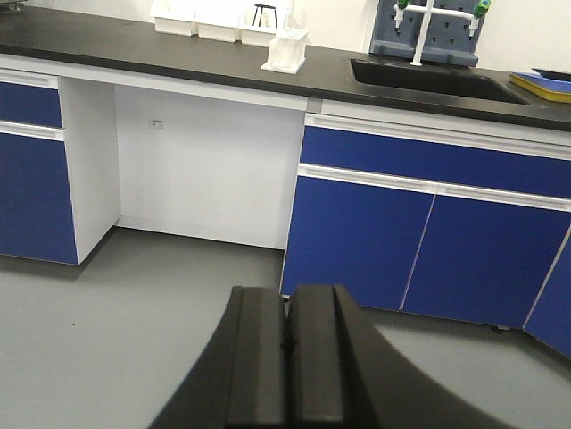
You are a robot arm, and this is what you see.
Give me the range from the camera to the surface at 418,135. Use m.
~1.17 m.
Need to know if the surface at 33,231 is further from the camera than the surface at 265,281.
No.
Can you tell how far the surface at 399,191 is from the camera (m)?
~1.24 m.
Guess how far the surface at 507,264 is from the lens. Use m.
~1.31 m.
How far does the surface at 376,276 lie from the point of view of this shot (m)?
~1.37 m.
